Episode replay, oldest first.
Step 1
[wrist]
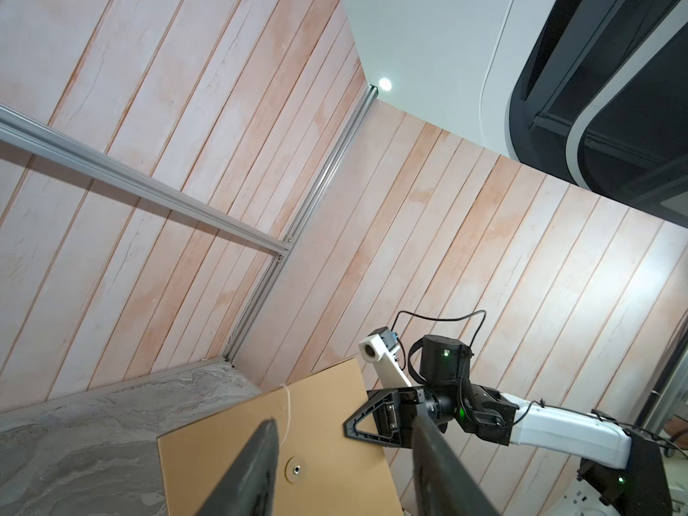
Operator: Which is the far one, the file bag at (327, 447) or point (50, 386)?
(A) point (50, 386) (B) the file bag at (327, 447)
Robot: (A) point (50, 386)
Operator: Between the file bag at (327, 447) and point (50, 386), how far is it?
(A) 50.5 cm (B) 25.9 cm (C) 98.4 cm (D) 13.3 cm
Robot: (A) 50.5 cm
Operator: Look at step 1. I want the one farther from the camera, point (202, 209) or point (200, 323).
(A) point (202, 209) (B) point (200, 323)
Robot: (B) point (200, 323)
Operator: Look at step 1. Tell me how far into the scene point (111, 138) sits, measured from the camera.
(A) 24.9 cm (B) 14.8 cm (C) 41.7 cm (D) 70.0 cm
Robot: (C) 41.7 cm
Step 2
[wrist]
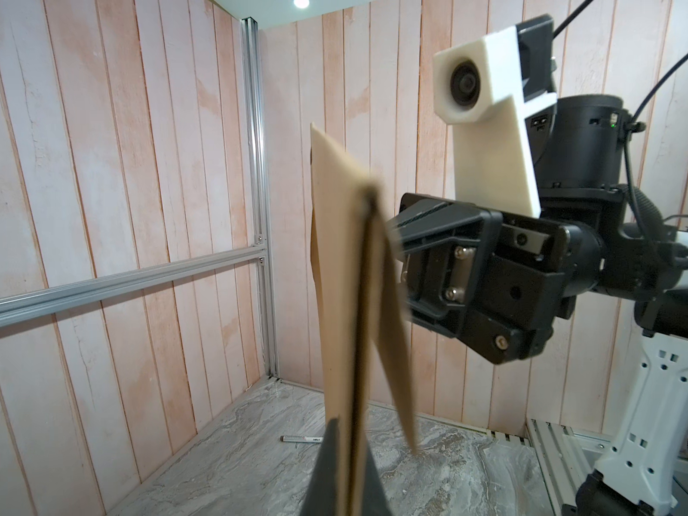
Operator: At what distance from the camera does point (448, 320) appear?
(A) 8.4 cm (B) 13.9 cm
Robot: (B) 13.9 cm
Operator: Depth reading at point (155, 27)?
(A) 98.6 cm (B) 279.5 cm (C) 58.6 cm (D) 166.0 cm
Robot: (C) 58.6 cm
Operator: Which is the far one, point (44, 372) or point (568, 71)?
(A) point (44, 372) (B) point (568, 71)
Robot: (B) point (568, 71)
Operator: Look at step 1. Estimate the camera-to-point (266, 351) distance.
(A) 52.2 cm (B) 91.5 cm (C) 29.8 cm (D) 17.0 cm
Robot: (B) 91.5 cm
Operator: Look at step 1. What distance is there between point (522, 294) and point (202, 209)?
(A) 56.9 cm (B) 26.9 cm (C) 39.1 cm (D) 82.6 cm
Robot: (D) 82.6 cm
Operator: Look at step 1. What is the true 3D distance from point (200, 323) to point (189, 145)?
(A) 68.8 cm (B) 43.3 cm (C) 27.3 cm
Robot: (B) 43.3 cm
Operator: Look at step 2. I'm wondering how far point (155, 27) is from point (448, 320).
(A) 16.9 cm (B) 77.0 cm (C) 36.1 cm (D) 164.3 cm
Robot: (B) 77.0 cm
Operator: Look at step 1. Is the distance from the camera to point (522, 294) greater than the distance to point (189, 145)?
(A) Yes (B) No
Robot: (A) Yes
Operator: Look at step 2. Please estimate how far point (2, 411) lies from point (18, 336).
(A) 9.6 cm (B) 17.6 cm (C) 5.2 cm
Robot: (A) 9.6 cm
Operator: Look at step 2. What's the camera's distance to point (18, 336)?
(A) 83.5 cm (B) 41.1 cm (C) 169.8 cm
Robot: (B) 41.1 cm
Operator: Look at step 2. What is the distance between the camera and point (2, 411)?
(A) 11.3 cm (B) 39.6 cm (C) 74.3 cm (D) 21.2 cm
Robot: (B) 39.6 cm
